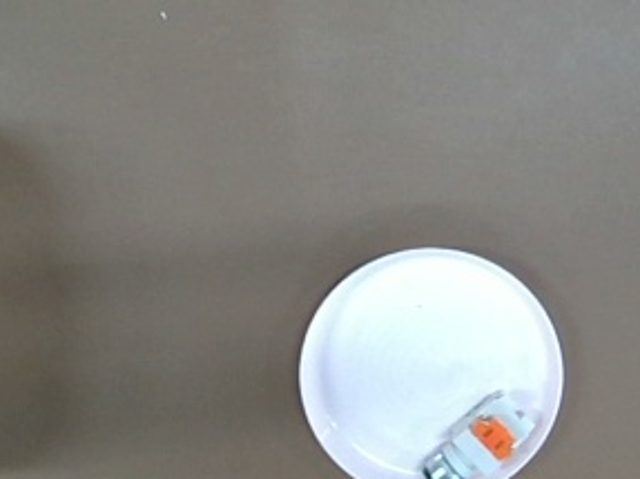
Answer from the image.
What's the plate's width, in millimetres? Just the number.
183
